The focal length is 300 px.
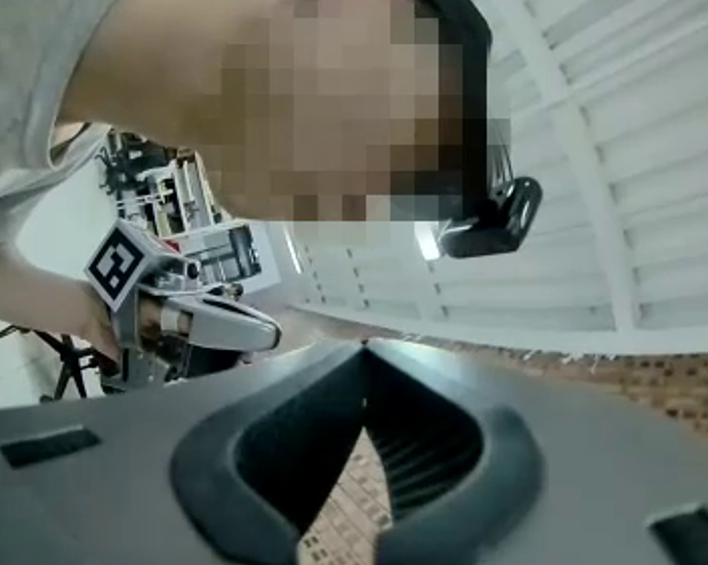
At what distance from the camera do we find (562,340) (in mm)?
1597

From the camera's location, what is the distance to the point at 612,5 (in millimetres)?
772

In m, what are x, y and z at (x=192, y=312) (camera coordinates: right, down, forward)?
(-0.146, 0.033, 0.265)

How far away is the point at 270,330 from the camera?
0.283 meters

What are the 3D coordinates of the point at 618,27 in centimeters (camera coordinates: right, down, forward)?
(130.9, -111.2, 81.9)

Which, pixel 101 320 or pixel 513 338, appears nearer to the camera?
pixel 101 320

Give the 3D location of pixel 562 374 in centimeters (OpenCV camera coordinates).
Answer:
(98.6, 49.8, 134.4)

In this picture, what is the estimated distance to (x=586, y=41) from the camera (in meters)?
0.978

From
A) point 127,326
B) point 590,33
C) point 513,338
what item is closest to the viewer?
point 127,326

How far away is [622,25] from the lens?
0.799m

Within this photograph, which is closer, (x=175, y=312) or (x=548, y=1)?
(x=175, y=312)

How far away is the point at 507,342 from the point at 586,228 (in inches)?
33.36

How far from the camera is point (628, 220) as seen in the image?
1.262 metres

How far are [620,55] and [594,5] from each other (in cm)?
29.8

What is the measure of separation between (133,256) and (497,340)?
6.838ft

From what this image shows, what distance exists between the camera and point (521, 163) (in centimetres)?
165.3

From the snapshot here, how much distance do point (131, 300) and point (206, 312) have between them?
0.233 feet

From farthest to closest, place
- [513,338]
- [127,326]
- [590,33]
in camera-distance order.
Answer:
[513,338] > [590,33] > [127,326]

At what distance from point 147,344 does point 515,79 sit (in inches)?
80.59

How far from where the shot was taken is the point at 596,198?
50.71 inches

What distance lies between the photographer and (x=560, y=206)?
62.04 inches

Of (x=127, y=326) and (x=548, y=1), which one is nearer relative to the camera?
(x=127, y=326)

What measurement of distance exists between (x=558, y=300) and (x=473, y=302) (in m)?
0.755
